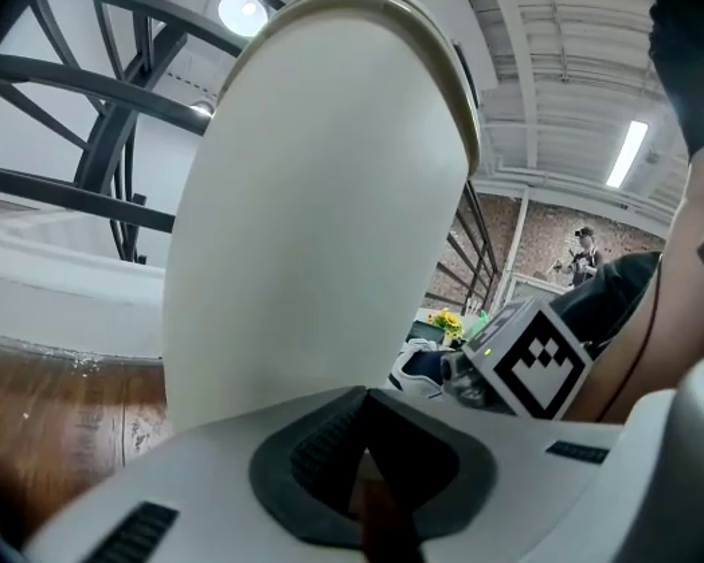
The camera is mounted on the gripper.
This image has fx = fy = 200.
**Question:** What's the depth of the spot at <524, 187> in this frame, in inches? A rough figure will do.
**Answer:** Around 128 in.

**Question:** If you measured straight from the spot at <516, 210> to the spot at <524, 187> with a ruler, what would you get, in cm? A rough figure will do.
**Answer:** Around 55 cm.

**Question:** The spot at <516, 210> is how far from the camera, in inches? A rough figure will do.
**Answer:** Around 135 in.

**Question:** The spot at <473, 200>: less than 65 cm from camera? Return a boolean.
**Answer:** False

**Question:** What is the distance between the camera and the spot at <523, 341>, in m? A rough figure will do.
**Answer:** Around 0.10 m.

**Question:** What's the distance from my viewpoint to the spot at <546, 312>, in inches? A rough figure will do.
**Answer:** Around 4 in.

